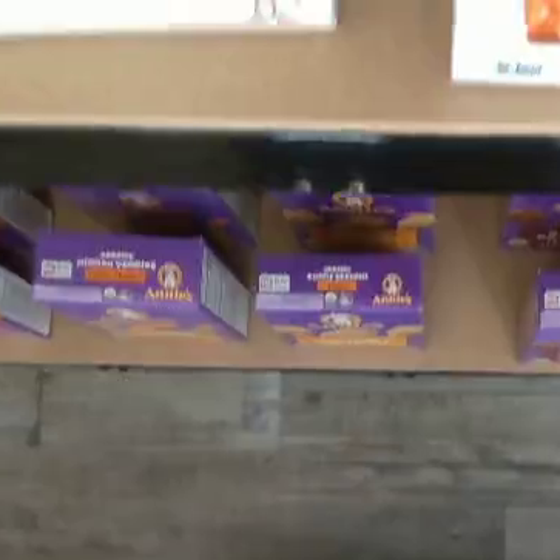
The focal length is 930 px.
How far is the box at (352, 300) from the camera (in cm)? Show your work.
Real size ≈ 13.5 cm
Edge pixels: (256, 300), (421, 300)
Size in pixels = 421 − 256 = 165 px
Depth = focal length × real size / size in pixels = 930 × 13.5 / 165 = 76.1 cm
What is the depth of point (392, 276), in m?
0.756
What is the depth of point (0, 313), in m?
0.855
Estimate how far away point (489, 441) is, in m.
0.996
